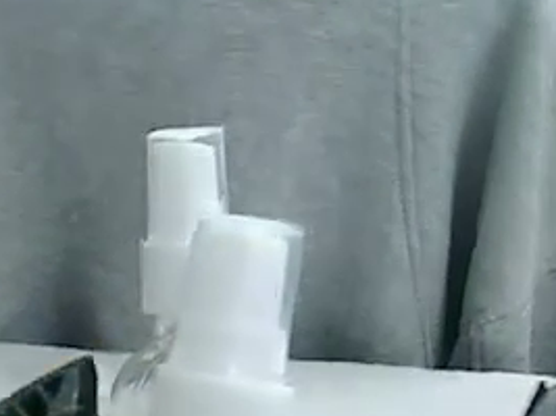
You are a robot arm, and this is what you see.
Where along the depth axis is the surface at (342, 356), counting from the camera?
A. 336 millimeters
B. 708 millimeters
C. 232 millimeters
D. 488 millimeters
D
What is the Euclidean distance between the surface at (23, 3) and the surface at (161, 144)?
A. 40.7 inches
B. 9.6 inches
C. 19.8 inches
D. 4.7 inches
B
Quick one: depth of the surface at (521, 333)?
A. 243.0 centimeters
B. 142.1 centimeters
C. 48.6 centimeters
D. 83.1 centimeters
C
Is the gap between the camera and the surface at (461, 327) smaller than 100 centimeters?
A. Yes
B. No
A
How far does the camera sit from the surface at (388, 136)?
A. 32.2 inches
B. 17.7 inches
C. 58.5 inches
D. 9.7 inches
B
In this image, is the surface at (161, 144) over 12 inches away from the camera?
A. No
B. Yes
A
